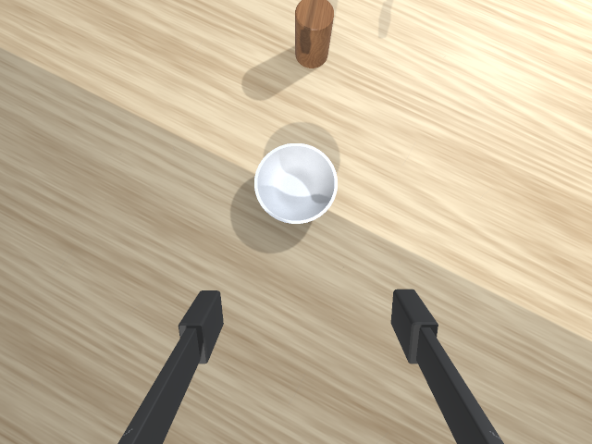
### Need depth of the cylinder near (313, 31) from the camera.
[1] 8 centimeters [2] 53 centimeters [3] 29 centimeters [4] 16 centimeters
3

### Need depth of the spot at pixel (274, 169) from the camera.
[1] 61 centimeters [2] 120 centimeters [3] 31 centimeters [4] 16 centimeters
3

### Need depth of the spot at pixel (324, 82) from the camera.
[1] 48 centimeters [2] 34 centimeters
2

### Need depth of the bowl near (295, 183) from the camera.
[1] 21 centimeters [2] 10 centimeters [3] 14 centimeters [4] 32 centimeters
4

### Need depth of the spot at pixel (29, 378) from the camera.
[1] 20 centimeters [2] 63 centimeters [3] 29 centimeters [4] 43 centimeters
3

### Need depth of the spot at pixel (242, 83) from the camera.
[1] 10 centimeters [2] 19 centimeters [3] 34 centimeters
3

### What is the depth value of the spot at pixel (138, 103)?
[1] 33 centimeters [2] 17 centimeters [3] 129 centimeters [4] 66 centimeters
1

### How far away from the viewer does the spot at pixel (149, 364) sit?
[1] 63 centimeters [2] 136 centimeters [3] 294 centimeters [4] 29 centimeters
4

